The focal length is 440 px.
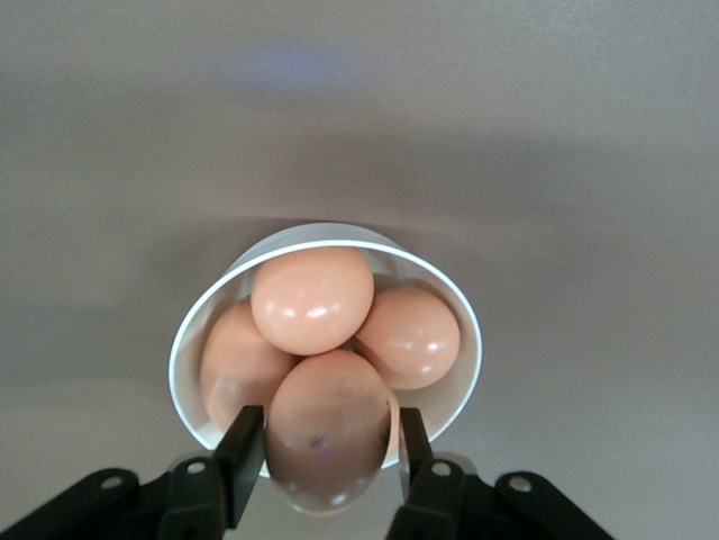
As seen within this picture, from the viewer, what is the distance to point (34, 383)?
0.20m

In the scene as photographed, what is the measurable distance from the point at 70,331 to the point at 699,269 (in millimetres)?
307

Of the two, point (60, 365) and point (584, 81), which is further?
point (60, 365)

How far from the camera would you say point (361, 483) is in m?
0.13

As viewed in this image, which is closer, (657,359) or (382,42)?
(382,42)

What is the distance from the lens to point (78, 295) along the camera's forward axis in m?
0.18

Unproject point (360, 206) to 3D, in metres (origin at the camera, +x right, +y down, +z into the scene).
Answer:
(-0.001, -0.027, 0.181)

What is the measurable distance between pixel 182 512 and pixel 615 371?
24.6 centimetres

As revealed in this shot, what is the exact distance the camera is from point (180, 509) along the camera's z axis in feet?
0.31

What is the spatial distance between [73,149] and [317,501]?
146 millimetres

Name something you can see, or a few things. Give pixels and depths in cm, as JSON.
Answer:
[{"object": "egg", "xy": [328, 422], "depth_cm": 13.2}, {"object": "bowl", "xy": [467, 338], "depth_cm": 17.1}]

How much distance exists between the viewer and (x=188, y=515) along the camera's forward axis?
9.0cm

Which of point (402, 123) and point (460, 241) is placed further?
point (460, 241)

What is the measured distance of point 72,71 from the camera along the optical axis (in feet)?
0.47

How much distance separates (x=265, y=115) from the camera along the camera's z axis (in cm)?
15.8

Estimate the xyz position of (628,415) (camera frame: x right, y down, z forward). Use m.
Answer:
(0.169, 0.091, 0.274)

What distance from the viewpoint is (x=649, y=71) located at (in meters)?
0.17

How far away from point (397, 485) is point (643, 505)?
205 mm
